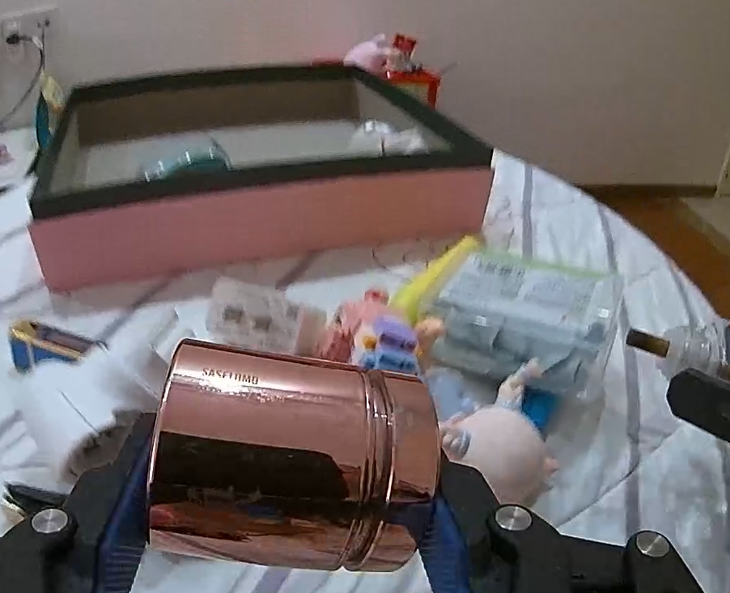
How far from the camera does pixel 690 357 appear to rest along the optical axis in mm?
162

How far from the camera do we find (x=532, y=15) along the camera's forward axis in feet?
5.112

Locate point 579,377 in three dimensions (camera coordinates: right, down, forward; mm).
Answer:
(89, 33, 191)

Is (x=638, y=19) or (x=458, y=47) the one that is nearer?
(x=458, y=47)

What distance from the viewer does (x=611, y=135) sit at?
2.062 metres

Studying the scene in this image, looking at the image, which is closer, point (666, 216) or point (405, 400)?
point (405, 400)

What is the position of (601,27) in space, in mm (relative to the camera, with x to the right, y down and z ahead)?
(1037, -1089, 1689)

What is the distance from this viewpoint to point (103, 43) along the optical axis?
1104mm

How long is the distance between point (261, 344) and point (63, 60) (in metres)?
1.361

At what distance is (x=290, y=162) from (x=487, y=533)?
0.221 m

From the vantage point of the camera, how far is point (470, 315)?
0.216 m

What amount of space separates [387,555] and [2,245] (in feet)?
1.001

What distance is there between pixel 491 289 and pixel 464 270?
0.020 metres

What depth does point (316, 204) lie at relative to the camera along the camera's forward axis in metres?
0.277

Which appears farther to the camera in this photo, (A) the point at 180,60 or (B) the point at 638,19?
(B) the point at 638,19

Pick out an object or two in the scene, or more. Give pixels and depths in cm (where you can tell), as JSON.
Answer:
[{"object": "block house", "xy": [389, 345], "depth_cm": 17.4}, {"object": "clear plastic case", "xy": [531, 304]}]

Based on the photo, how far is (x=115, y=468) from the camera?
82 millimetres

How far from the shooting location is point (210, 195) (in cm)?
24.7
